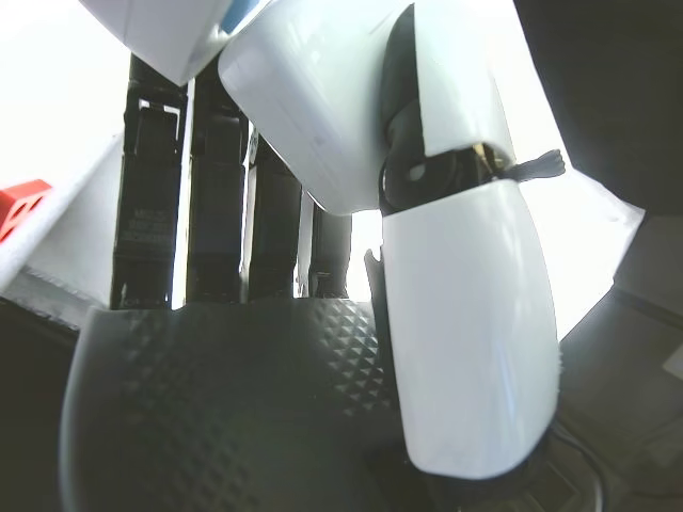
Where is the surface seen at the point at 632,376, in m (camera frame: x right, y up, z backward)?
(1.330, -0.450, -1.650)

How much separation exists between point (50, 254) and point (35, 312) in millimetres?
85

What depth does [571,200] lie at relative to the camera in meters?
0.536

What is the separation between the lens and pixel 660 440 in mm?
1573

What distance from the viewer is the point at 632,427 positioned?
1.630 meters

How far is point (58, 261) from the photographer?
1.321 ft

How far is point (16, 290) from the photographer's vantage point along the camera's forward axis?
40.5 centimetres

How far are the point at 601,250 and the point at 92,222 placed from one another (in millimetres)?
750

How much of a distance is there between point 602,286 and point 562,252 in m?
0.148

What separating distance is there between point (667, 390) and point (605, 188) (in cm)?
162.4

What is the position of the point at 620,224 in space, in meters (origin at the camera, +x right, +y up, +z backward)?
(0.443, 0.094, -0.576)

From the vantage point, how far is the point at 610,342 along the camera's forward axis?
170.3cm

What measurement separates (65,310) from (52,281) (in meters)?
0.043

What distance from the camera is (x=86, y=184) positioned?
36.8cm

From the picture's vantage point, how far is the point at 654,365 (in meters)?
1.610

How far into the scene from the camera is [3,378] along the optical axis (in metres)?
0.447

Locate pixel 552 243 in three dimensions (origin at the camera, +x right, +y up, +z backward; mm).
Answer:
(325, 62, -574)
